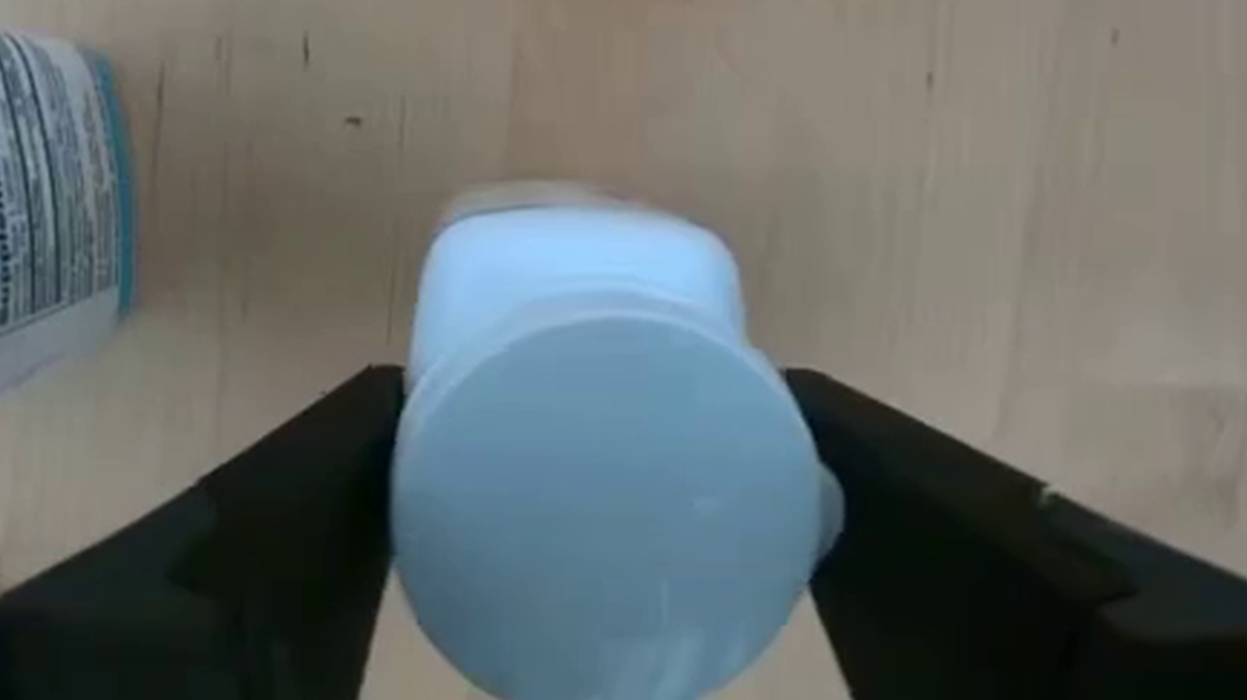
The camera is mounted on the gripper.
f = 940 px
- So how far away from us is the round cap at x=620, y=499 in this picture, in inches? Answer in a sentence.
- In this image, the depth of the round cap at x=620, y=499 is roughly 3 in.
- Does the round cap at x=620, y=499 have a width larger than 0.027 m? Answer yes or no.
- yes
